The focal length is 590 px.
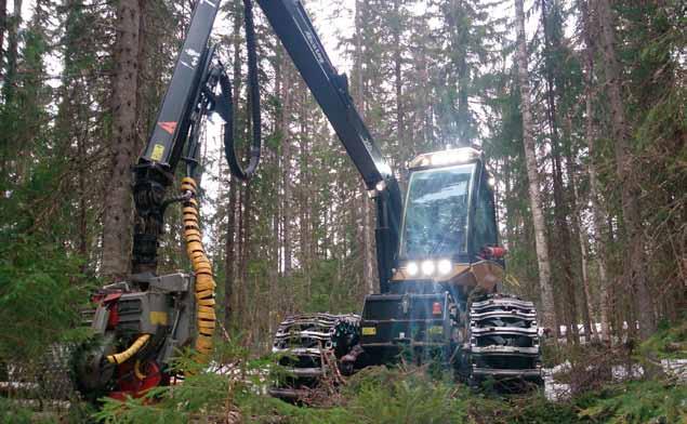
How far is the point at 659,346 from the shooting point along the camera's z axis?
4195 millimetres

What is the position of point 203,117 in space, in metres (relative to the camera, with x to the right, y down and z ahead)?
(-1.67, -1.13, 7.09)

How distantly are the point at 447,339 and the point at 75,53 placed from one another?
7.69 metres

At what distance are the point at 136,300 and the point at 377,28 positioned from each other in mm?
25126

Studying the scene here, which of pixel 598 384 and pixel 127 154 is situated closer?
pixel 598 384

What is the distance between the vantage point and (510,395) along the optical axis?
6695 mm

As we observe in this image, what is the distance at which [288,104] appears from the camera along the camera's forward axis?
26.1 m

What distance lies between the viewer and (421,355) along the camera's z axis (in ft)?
23.5

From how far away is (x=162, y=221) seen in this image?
228 inches

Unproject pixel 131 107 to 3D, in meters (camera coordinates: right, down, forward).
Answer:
(-3.01, -1.48, 8.41)

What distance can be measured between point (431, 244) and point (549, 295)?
6.16 meters

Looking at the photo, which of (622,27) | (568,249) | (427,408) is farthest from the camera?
(568,249)

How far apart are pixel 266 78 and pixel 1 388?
46.8 feet

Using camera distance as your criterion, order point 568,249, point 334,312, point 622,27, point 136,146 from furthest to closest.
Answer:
point 334,312 > point 568,249 > point 622,27 > point 136,146

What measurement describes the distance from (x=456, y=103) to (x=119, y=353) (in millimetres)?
18867

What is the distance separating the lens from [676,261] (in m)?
6.27

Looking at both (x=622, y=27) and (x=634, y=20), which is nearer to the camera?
(x=634, y=20)

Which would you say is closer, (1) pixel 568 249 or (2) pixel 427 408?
(2) pixel 427 408

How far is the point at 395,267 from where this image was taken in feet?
29.2

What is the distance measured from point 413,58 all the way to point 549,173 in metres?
13.6

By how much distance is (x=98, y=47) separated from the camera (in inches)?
419

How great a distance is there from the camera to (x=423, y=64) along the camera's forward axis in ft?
94.3

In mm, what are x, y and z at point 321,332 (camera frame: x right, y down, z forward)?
(-287, 1598, 7855)
